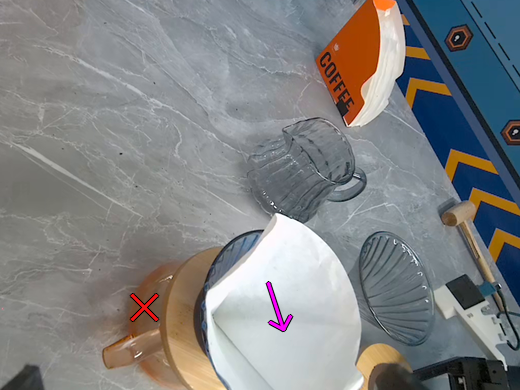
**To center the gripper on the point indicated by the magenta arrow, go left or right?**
right

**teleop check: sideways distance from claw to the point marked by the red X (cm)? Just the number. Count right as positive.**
-5.8

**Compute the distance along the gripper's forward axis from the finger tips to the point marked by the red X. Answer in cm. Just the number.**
16.7

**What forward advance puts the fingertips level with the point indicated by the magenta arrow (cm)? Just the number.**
10.4

